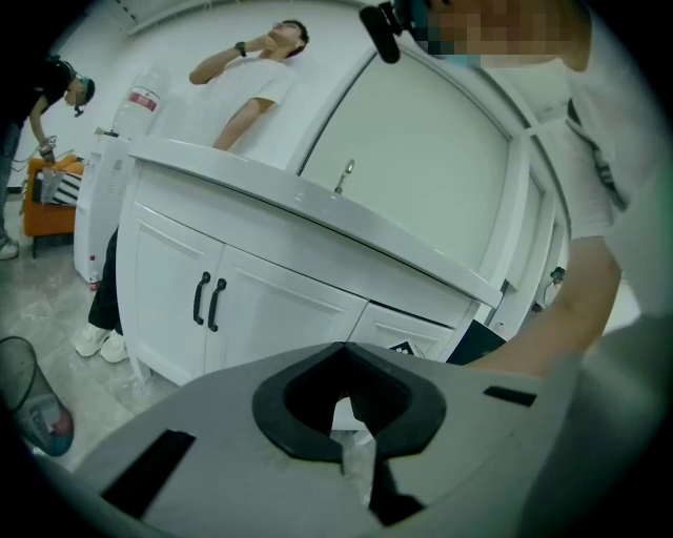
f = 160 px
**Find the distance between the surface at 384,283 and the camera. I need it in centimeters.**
About 30.5 cm.

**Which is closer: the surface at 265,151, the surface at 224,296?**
The surface at 224,296.

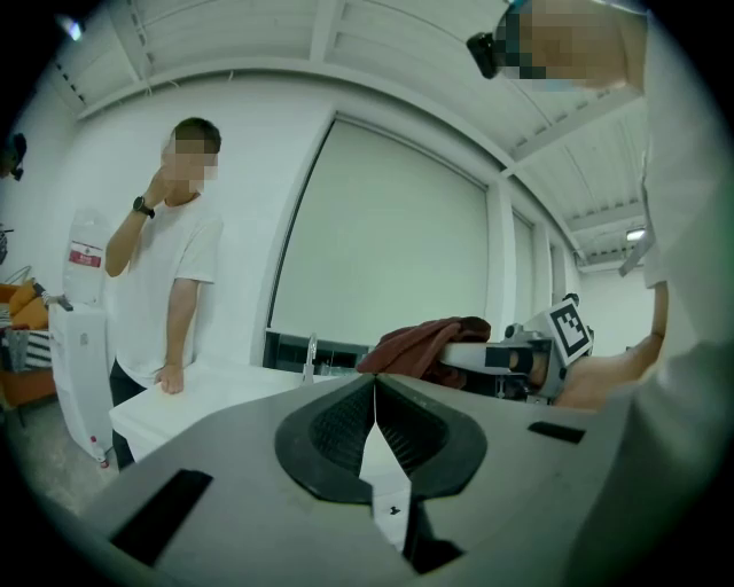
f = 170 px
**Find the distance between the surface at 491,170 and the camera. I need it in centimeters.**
About 121.3 cm.

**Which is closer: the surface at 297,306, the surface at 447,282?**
The surface at 297,306.

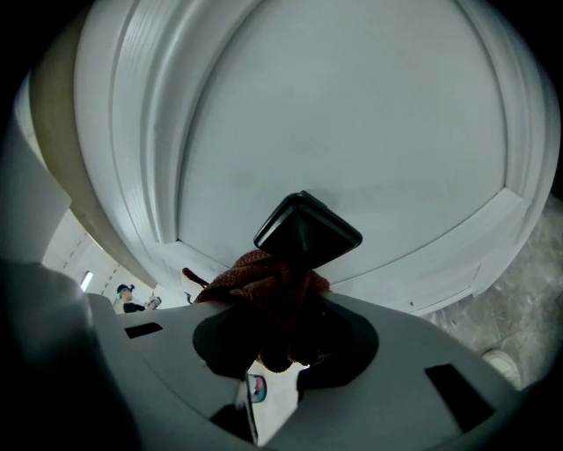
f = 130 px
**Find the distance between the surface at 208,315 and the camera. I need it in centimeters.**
About 6.1 cm.

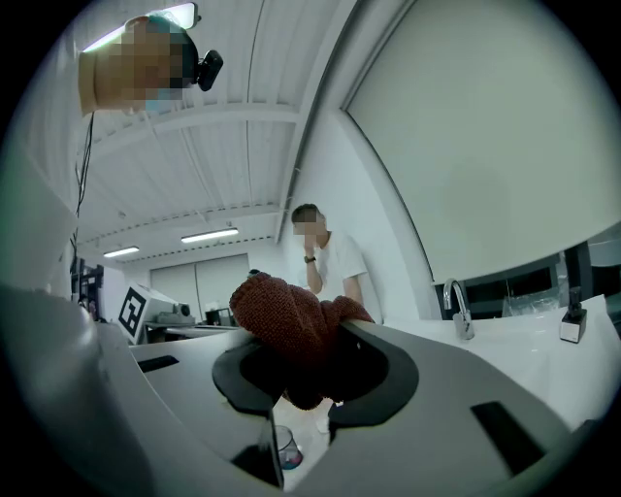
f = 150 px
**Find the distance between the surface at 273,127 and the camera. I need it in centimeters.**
About 136.0 cm.

